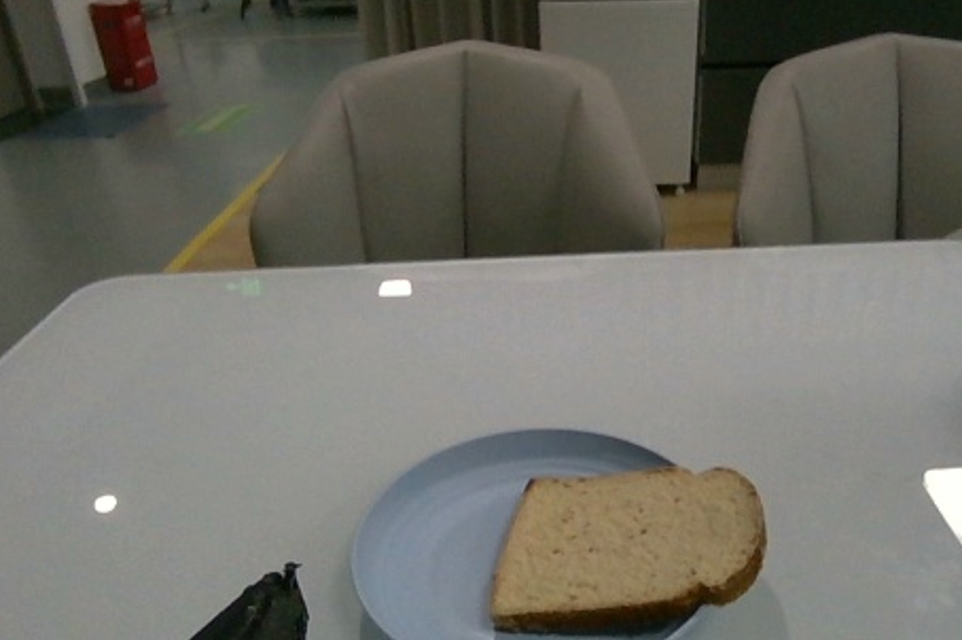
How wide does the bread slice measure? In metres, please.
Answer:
roughly 0.135 meters
